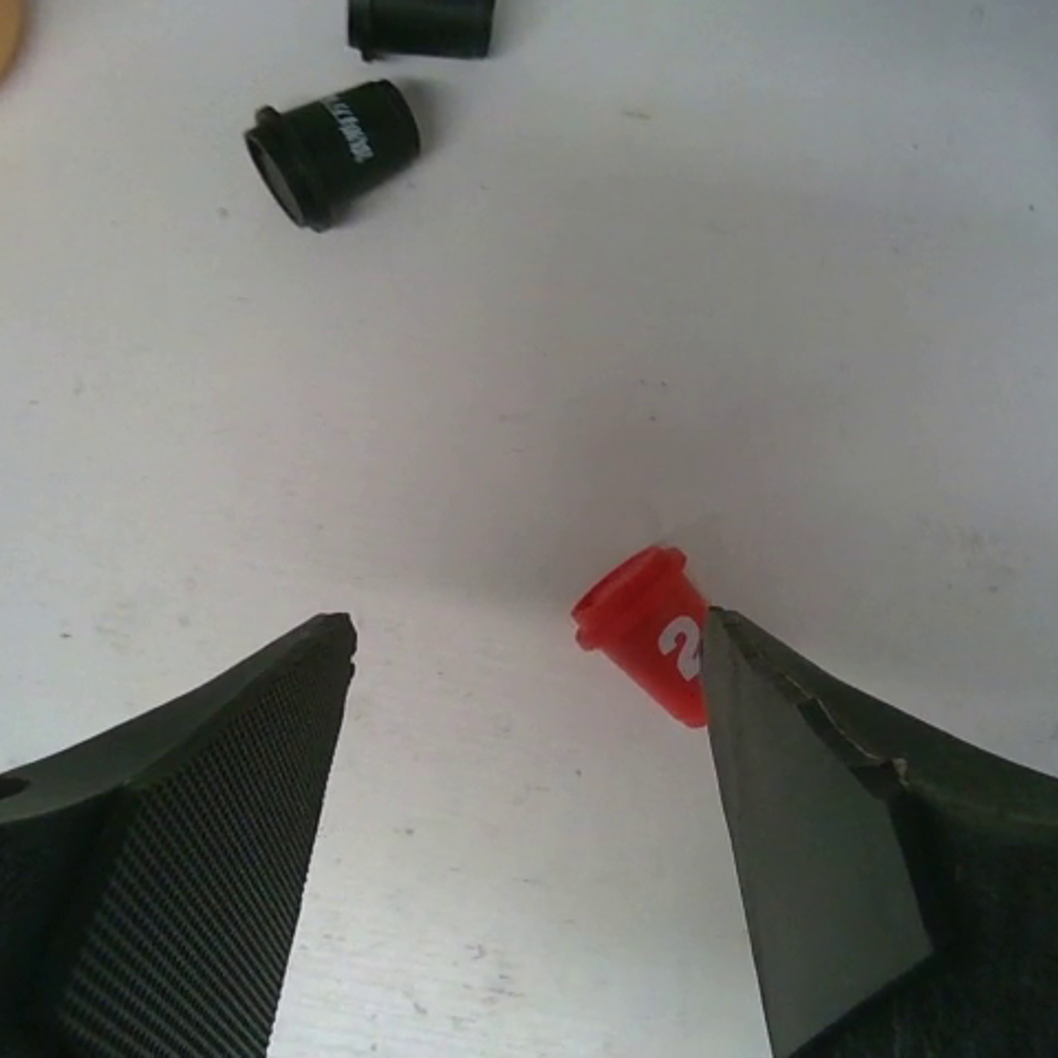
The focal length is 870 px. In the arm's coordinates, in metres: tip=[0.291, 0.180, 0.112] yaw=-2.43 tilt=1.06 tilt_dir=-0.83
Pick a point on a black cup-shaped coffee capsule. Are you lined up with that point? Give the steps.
Black cup-shaped coffee capsule: pixel (322, 153)
Spot straight below the gripper: (526, 661)
Error right in the image ≈ -0.055 m
Error up in the image ≈ 0.137 m
Image right, in the arm's axes = (cos(yaw), sin(yaw)) = (cos(-2.43), sin(-2.43)) = (-0.757, -0.653)
Image up, in the arm's axes = (-sin(yaw), cos(yaw)) = (0.653, -0.757)
Move = error right · image right + error up · image up = -0.055 · (-0.757, -0.653) + 0.137 · (0.653, -0.757) = (0.131, -0.068) m
Goal = tip + move = (0.291, 0.180) + (0.131, -0.068) = (0.422, 0.112) m
Length of the move = √(0.131² + (-0.068)²) = 0.148 m
Lined up (within 0.02 m)? 0.148 ≥ 0.02, so no
